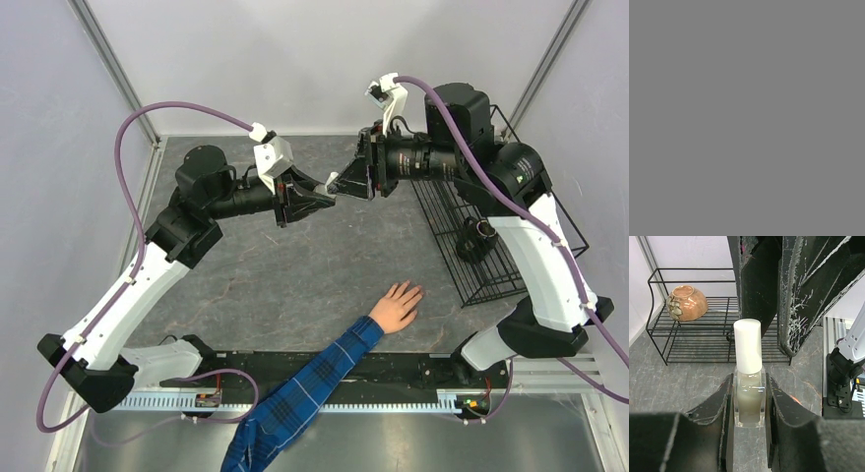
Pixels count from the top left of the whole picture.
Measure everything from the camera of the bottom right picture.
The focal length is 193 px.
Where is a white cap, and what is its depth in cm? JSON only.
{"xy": [747, 345], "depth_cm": 11.2}
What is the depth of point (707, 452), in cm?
5.6
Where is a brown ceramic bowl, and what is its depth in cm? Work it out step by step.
Pixel: (687, 302)
Opposite edges: (666, 303), (707, 303)
Size in the image = 707 - 666 = 41 px
Real size ≈ 12.4 cm
Depth = focal length × real size / size in the image = 193 × 12.4 / 41 = 58.4 cm
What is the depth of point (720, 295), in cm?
85.3
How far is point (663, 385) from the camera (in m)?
0.61
